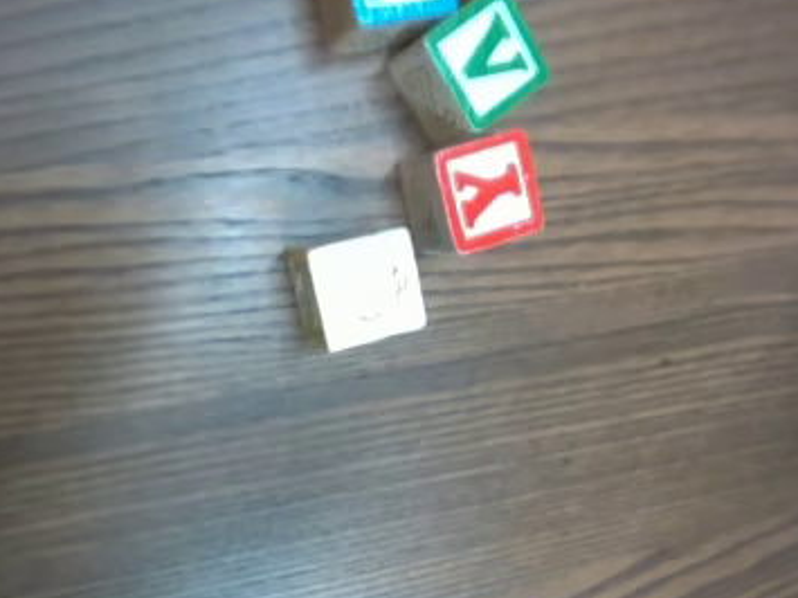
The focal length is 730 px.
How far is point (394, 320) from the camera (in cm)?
21.1
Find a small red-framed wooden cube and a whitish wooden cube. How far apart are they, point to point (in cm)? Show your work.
Small red-framed wooden cube: at (470, 185), depth ≈ 21.0 cm
Whitish wooden cube: at (356, 275), depth ≈ 20.6 cm
Offset across the image ≈ 4.3 cm
Depth offset = 21.0 − 20.6 = 0.4 cm
Straight-line distance = √(offset across the image² + depth offset²) = √(4.3² + 0.4²) = 4.3 cm
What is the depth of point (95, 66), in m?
0.204
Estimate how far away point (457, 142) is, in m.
0.221
